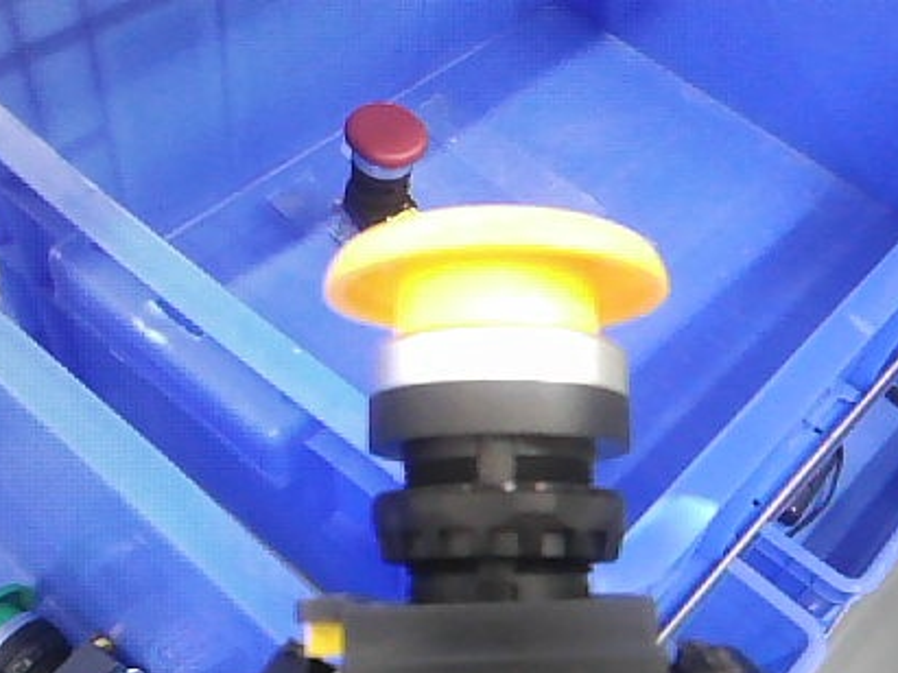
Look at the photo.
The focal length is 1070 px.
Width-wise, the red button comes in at 3.7 centimeters.
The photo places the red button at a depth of 49.5 centimeters.
